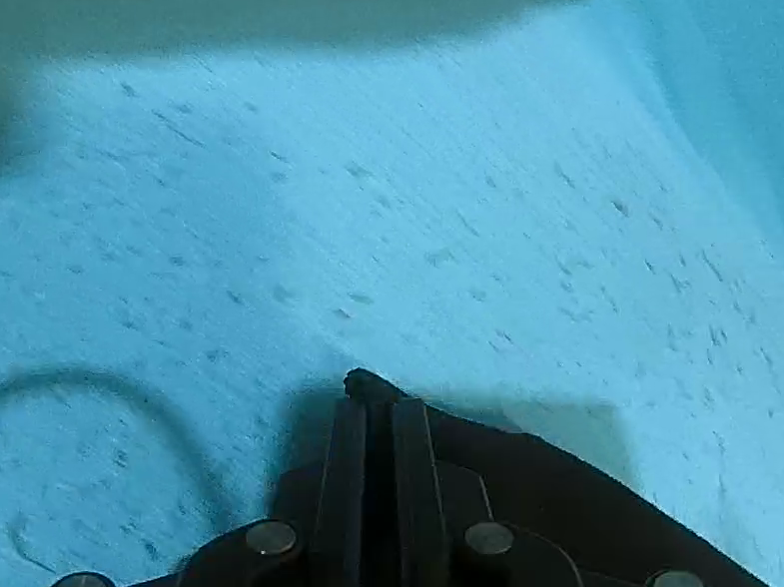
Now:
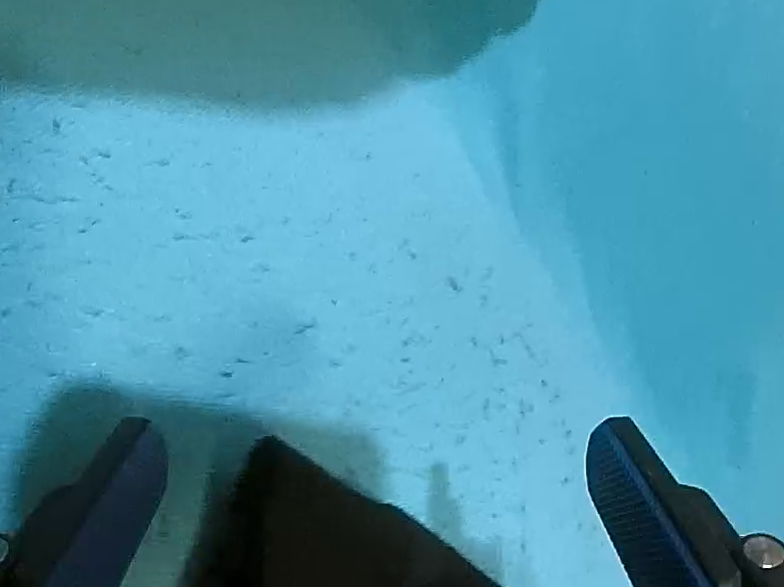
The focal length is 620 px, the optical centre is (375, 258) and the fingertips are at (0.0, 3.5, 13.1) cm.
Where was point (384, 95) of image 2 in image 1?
[517, 24]
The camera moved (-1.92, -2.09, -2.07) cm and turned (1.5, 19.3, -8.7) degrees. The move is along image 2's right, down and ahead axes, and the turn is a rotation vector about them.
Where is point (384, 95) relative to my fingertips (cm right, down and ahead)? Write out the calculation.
Match in image 1: (517, 24)
Lens distortion: too large to triangulate
Depth by eye ≈ 33.6 cm
Right of the camera ≈ 0.5 cm
Down from the camera ≈ -9.1 cm
From the fingertips = (right, down, depth) − fingertips = (0.5, -9.1, 33.6) − (0.0, 3.5, 13.1) = (0.5, -12.6, 20.5) cm
Between the fingers? no
